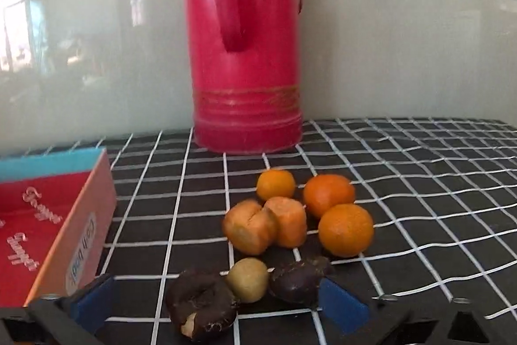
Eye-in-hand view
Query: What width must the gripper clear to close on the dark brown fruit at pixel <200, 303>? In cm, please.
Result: 3
